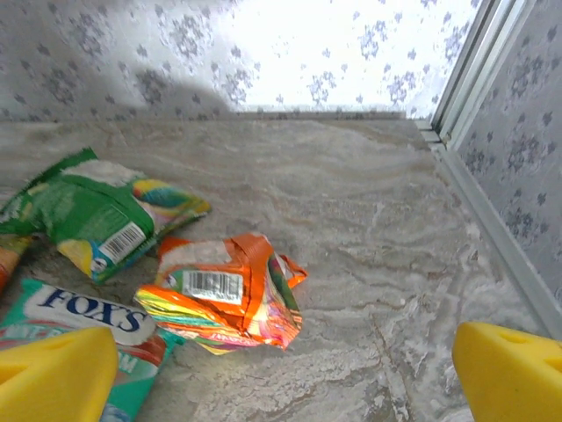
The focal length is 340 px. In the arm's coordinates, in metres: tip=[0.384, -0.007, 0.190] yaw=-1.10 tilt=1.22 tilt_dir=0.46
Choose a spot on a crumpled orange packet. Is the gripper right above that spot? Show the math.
Crumpled orange packet: at (224, 294)
Where the gripper would land: below the picture
Gap right in the picture ≈ -0.031 m
Gap up in the picture ≈ 0.065 m
Picture right, in the arm's axes = (cos(yaw), sin(yaw)) = (cos(-1.10), sin(-1.10)) = (0.454, -0.891)
Picture up, in the arm's axes = (-sin(yaw), cos(yaw)) = (0.891, 0.454)
Move = gap right · picture right + gap up · picture up = -0.031 · (0.454, -0.891) + 0.065 · (0.891, 0.454) = (0.044, 0.057) m
Target = tip + move = (0.384, -0.007) + (0.044, 0.057) = (0.428, 0.050) m
Distance to move = √(0.044² + 0.057²) = 0.072 m
Lined up (within 0.02 m)? 0.072 ≥ 0.02, so no
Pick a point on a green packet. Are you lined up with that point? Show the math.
Green packet: at (97, 211)
Where the gripper would land: below the picture
Gap right in the picture ≈ -0.150 m
Gap up in the picture ≈ 0.158 m
Picture right, in the arm's axes = (cos(yaw), sin(yaw)) = (cos(-1.10), sin(-1.10)) = (0.454, -0.891)
Picture up, in the arm's axes = (-sin(yaw), cos(yaw)) = (0.891, 0.454)
Move = gap right · picture right + gap up · picture up = -0.150 · (0.454, -0.891) + 0.158 · (0.891, 0.454) = (0.073, 0.205) m
Target = tip + move = (0.384, -0.007) + (0.073, 0.205) = (0.457, 0.198) m
Distance to move = √(0.073² + 0.205²) = 0.218 m
Lined up (within 0.02 m)? 0.218 ≥ 0.02, so no
